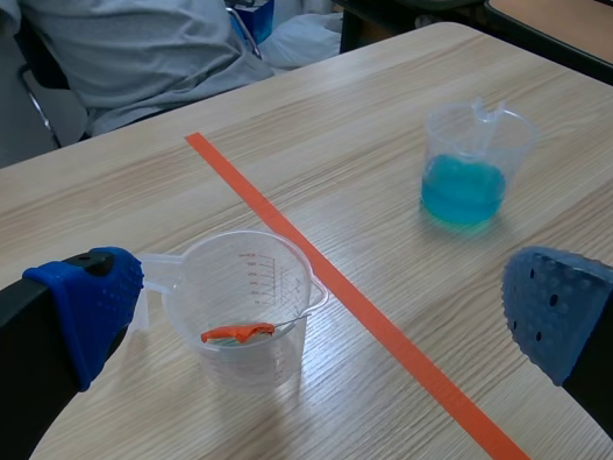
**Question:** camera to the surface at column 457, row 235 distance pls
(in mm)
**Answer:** The depth is 437 mm.

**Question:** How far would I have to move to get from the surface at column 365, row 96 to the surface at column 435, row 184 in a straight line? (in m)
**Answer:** Best guess: 0.234 m.

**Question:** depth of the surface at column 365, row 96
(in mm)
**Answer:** About 611 mm from the camera.

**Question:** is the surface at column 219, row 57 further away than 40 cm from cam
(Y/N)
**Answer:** Y

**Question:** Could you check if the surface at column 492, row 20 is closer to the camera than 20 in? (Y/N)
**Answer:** N

